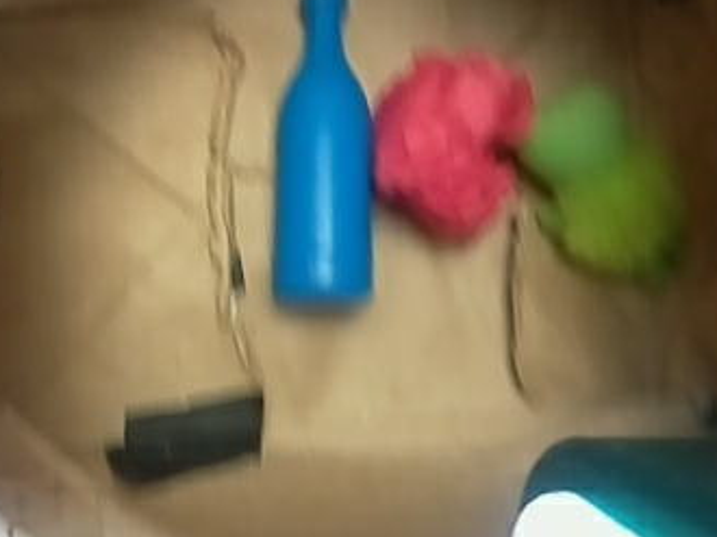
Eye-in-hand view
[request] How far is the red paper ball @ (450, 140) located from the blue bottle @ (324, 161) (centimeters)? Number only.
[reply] 3.9
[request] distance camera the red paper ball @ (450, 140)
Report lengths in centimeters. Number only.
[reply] 22.7
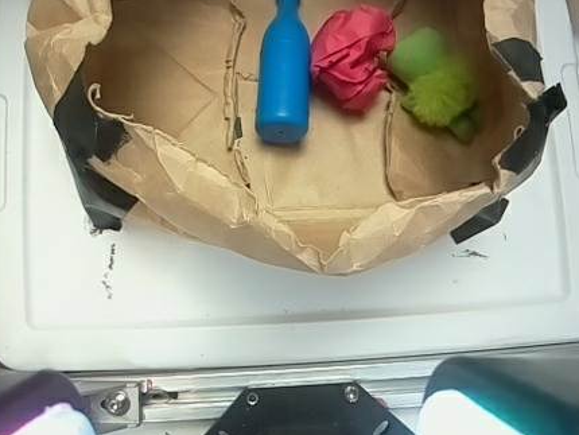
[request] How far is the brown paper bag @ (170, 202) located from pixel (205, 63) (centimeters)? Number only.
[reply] 16.0
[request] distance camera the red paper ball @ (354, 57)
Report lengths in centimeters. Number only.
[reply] 27.0
